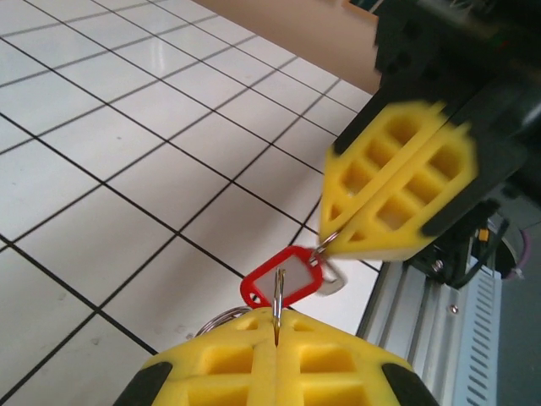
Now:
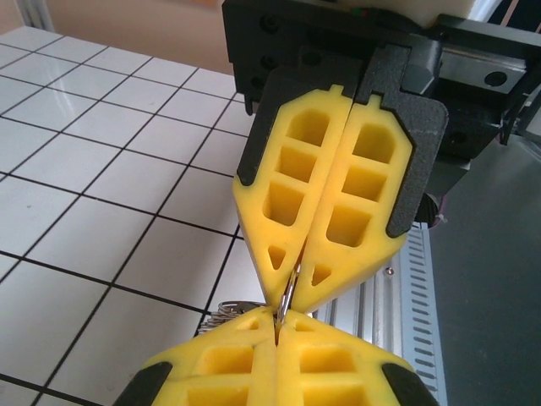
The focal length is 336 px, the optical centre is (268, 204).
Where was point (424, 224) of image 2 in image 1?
[497, 274]
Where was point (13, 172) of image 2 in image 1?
[111, 103]
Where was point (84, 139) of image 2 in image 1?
[180, 92]
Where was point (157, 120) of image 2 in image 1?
[250, 94]
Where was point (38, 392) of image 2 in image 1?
[92, 311]
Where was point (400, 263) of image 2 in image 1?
[465, 304]
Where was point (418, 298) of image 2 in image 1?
[478, 346]
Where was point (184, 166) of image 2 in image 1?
[267, 143]
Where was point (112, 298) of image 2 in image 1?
[174, 247]
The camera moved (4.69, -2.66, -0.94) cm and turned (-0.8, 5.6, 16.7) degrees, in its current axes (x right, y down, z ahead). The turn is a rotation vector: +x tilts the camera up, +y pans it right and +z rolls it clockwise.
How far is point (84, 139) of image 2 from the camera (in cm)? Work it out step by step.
In image 1: (180, 92)
Lens distortion: small
Corrected for the turn = (180, 92) rotated by (0.8, -5.6, -16.7) degrees = (113, 119)
Disparity in x = 113 - 84 = 29 px
Pixels from centre = 113 - 268 = -155 px
Depth = (focal length × move right - pixels from centre × move ahead) / disparity = (336 × 4.69 - (-155) × (-0.94)) / 29 = (1575.84 - 145.7) / 29 = 1430.14 / 29 = 49.3 cm
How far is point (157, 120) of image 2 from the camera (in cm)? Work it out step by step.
In image 1: (250, 94)
Lens distortion: small
Corrected for the turn = (250, 94) rotated by (0.8, -5.6, -16.7) degrees = (185, 102)
Disparity in x = 185 - 157 = 28 px
Pixels from centre = 185 - 268 = -83 px
Depth = (focal length × move right - pixels from centre × move ahead) / disparity = (336 × 4.69 - (-83) × (-0.94)) / 28 = (1575.84 - 78.02) / 28 = 1497.82 / 28 = 53.5 cm
